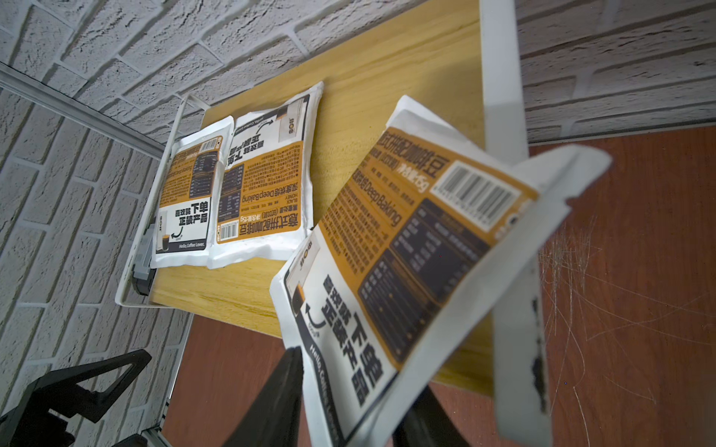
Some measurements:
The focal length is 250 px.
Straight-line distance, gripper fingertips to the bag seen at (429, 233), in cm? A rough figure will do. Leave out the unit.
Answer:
6
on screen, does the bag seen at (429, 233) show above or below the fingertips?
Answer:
above
